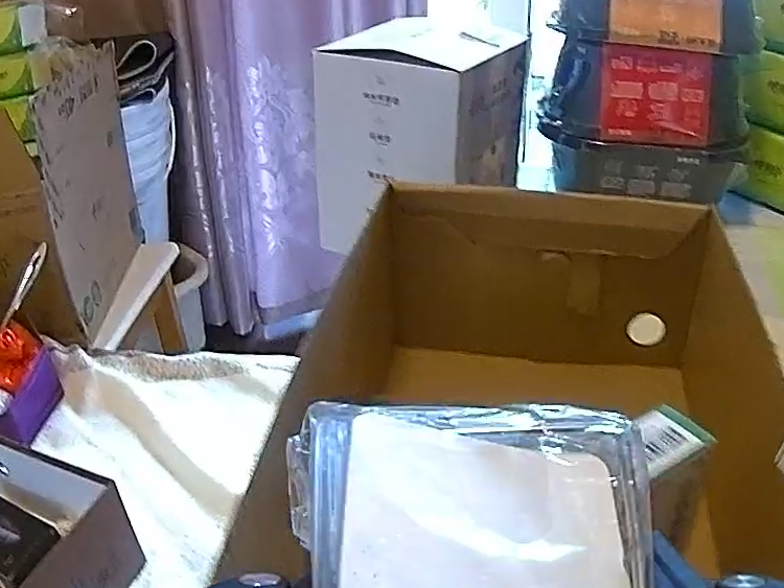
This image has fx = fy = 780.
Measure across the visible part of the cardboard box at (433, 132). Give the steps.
Physical size ≈ 17.2 cm
Opposite edges: (317, 137), (520, 130)
Size in pixels = √((520 - 317)² + (137 - 130)²) = 203 px
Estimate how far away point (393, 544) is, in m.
0.120
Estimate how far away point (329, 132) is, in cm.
60.2
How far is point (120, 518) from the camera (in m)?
0.664
